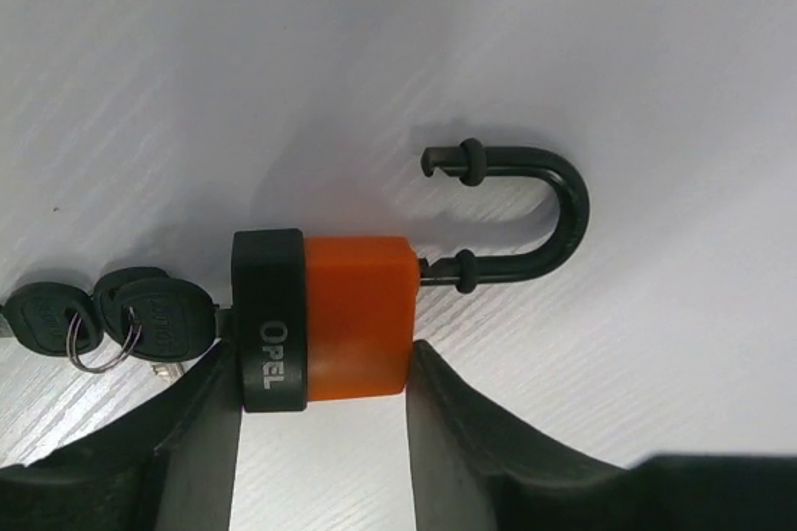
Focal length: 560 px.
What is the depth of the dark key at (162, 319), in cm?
13.2
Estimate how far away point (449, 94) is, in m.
0.125
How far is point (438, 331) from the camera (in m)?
0.157
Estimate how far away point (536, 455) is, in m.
0.076
